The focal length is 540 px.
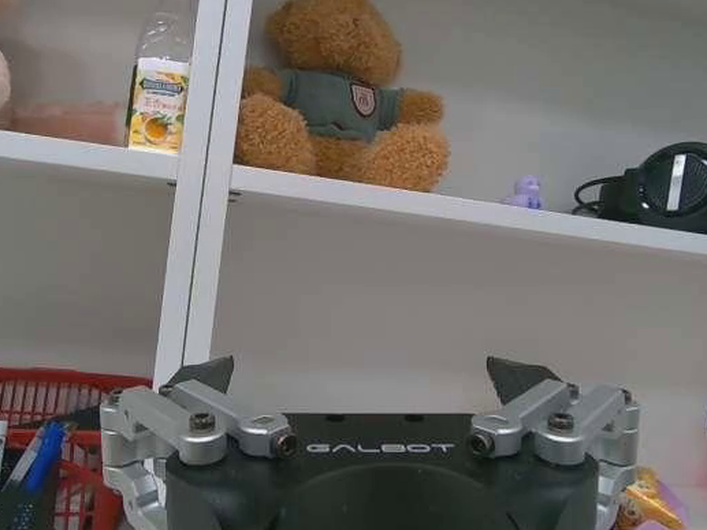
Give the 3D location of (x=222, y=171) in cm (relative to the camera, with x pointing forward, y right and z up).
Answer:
(38.7, -9.6, 6.9)

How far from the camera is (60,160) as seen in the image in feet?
1.178

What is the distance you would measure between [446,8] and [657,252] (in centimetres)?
38.5

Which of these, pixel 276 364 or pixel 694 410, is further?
pixel 694 410

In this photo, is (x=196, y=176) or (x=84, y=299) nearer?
(x=196, y=176)

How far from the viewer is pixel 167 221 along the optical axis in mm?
602

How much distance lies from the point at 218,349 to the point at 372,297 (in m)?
0.197

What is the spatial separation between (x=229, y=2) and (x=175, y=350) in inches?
10.16

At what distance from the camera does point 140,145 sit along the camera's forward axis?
1.358ft

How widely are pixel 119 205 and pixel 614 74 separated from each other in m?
0.668

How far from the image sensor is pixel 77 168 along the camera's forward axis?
1.241 feet

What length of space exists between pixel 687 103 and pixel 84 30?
801 mm

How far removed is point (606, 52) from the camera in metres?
0.727

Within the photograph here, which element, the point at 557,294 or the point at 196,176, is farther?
the point at 557,294

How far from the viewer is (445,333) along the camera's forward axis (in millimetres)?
699

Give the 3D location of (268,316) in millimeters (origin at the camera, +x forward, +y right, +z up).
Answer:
(642, -102, -61)

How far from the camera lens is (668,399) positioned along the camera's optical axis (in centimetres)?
79.3

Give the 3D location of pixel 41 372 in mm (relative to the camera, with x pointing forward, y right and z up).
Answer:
(573, -341, -118)

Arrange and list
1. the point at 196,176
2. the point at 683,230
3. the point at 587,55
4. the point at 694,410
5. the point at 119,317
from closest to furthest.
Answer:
the point at 196,176
the point at 683,230
the point at 119,317
the point at 587,55
the point at 694,410

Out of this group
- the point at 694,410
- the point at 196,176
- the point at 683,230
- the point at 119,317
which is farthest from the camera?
the point at 694,410

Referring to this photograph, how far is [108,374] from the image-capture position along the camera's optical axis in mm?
592

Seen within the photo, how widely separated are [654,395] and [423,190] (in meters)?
0.551

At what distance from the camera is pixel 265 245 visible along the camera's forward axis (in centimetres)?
63.3
